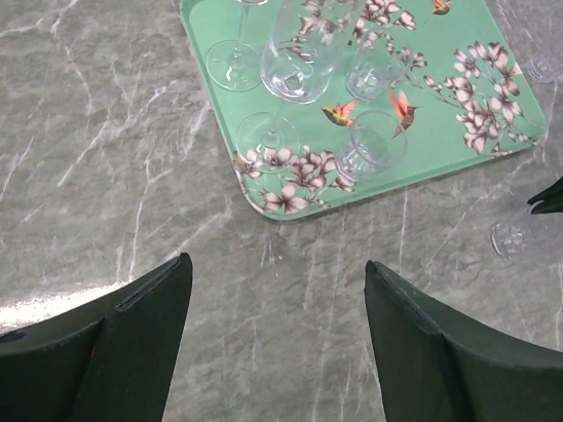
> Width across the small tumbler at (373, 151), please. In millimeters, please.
About 69 mm across.
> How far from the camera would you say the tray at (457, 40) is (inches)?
Estimated at 22.7 in.
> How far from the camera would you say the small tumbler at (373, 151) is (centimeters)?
About 48.7 cm from the camera.
